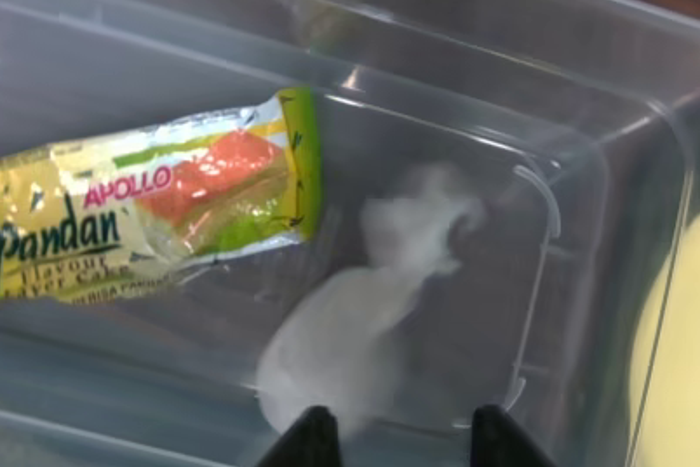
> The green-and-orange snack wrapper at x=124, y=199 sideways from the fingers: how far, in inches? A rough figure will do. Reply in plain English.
The left/right gap between the gripper fingers and the green-and-orange snack wrapper at x=124, y=199 measures 4 in to the left.
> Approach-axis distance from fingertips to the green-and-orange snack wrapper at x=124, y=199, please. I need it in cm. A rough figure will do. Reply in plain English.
Depth-wise, along the approach, the green-and-orange snack wrapper at x=124, y=199 lies in front of the fingers by 10 cm.
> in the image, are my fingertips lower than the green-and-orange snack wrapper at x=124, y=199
Yes.
